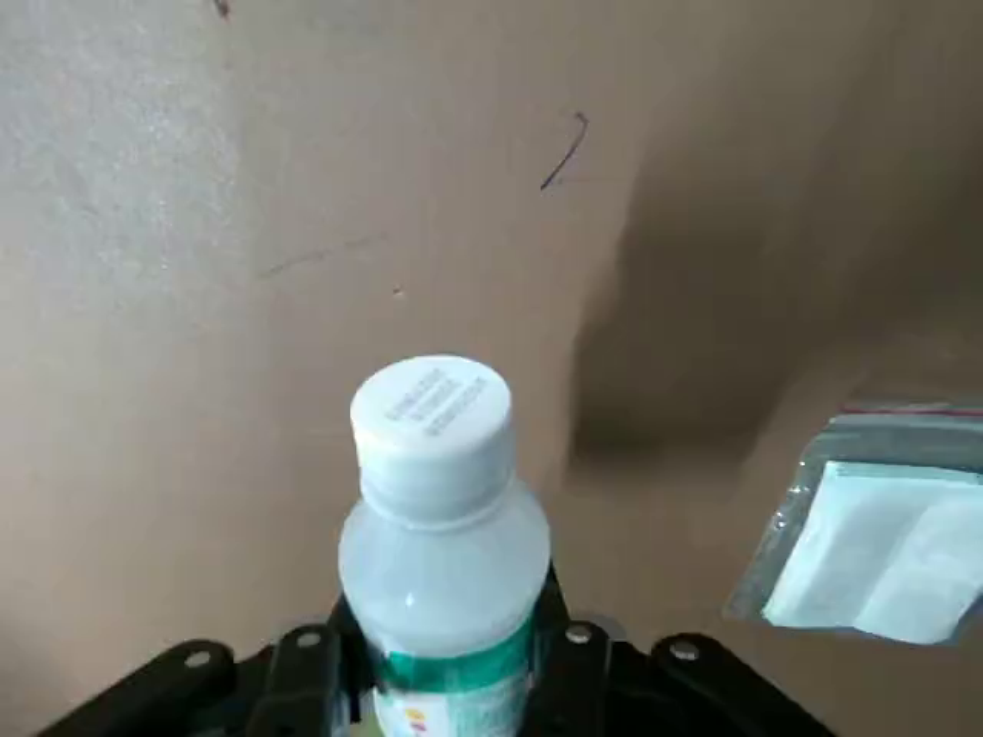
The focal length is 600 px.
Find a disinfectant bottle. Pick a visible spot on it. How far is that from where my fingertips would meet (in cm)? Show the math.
Where the fingertips would meet: at (460, 579), depth ≈ 15.6 cm
Disinfectant bottle: at (446, 538), depth ≈ 10.4 cm
Ahead = object depth - fingertip depth = 10.4 - 15.6 = -5.2 cm
Right of the fingertips ≈ 0.0 cm
Down from the fingertips ≈ -2.5 cm
Distance = √(ahead² + right² + down²) = √((-5.2)² + 0.0² + (-2.5)²) = 5.8 cm
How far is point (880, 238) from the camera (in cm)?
15.0
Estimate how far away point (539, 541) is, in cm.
11.7
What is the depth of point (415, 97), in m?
0.14
